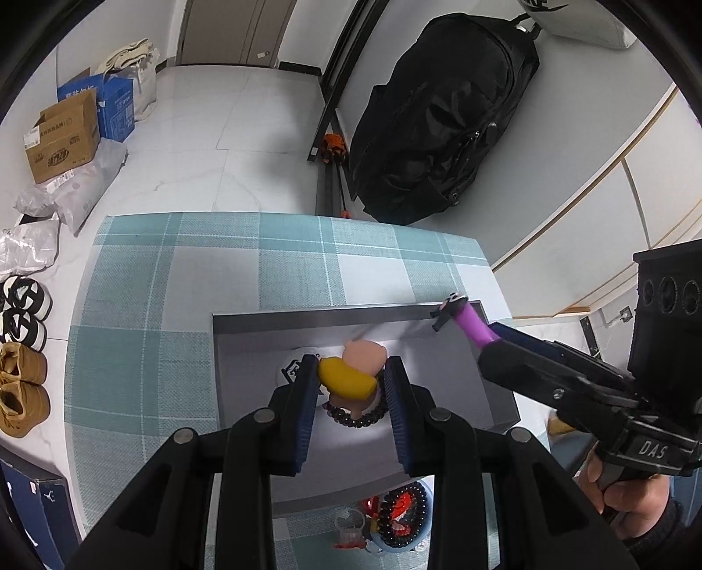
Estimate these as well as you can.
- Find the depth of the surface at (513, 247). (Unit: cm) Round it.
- 37 cm
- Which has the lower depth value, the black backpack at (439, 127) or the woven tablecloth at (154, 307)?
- the woven tablecloth
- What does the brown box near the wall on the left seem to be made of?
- It seems to be made of cardboard.
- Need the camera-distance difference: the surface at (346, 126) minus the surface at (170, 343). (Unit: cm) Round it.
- 85 cm
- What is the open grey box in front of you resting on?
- A checked tablecloth
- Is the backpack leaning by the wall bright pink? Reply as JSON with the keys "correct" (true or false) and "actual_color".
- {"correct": false, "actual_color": "black"}
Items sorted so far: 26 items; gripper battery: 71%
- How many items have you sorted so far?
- 26 items
